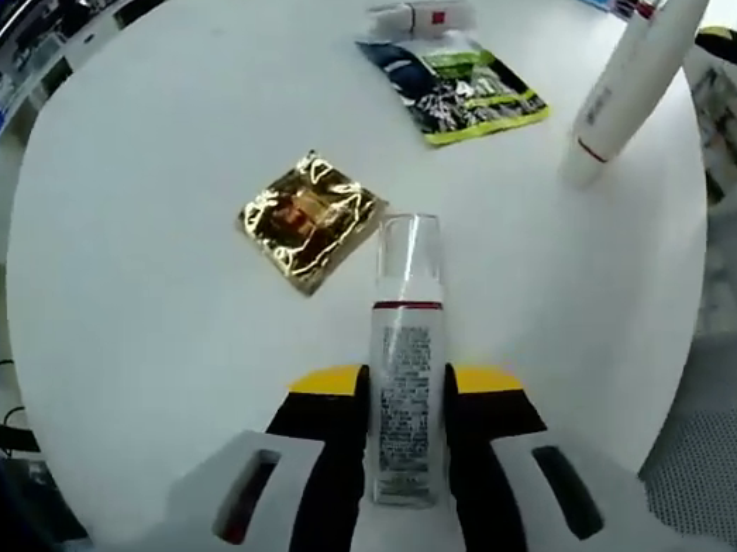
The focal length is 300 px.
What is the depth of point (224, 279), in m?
0.137
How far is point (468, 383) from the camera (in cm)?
8.5
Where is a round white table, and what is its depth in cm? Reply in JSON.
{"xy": [143, 245], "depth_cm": 14.1}
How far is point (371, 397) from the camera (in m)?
0.098
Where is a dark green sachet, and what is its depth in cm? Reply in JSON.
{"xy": [460, 92], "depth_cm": 20.5}
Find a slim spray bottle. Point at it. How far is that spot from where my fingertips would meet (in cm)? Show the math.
Where the fingertips would meet: pixel (391, 353), depth ~ 12.4 cm
Slim spray bottle: pixel (405, 371), depth ~ 10.0 cm
Ahead = object depth - fingertip depth = 10.0 - 12.4 = -2.4 cm
Right of the fingertips ~ 0.5 cm
Down from the fingertips ~ -0.3 cm
Distance = sqrt(ahead**2 + right**2 + down**2) = sqrt((-2.4)**2 + 0.5**2 + (-0.3)**2) = 2.5 cm
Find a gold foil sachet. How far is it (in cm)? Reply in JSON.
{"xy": [309, 217], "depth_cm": 15.5}
